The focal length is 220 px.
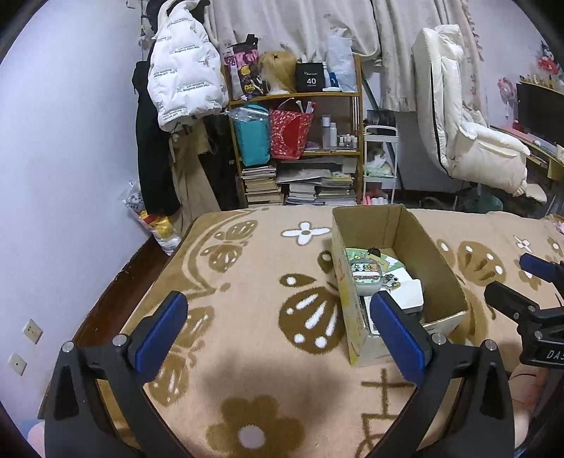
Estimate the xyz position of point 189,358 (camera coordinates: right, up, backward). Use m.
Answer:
(-0.139, -0.200, -0.274)

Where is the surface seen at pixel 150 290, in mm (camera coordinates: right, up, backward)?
(-292, -138, -418)

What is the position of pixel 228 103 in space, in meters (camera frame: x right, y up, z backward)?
(-0.262, 0.658, -0.970)

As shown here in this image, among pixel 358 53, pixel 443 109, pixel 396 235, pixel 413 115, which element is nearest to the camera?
pixel 396 235

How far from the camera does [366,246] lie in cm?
42.8

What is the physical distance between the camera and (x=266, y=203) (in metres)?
1.284

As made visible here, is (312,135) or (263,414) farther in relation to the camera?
(312,135)

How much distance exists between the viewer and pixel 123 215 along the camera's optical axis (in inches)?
38.78

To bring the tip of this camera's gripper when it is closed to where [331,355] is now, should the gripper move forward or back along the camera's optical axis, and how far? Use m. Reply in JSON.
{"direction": "forward", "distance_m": 0.136}

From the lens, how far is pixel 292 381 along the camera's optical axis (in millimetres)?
239

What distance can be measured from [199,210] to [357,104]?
1065mm

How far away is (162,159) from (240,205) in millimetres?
572

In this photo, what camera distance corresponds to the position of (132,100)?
0.873 meters

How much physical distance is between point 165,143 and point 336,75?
0.931 m

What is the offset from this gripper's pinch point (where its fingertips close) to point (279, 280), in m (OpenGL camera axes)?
(0.001, -0.060, -0.267)

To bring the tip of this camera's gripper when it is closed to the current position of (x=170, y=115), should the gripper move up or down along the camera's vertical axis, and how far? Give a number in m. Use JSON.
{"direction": "up", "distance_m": 0.479}

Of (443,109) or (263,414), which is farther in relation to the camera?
(443,109)

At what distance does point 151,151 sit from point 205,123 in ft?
1.162

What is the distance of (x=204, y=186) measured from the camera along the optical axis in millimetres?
1135

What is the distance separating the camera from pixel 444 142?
679mm

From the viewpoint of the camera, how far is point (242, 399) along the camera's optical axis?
21.9 centimetres

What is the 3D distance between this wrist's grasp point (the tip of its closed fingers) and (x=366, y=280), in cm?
19.9

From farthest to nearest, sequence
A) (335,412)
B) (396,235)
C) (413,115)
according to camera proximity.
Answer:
1. (413,115)
2. (396,235)
3. (335,412)

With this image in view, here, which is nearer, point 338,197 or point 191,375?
point 191,375

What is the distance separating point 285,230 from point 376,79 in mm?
1225

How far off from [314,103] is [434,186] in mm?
1132

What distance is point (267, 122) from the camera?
3.249 feet
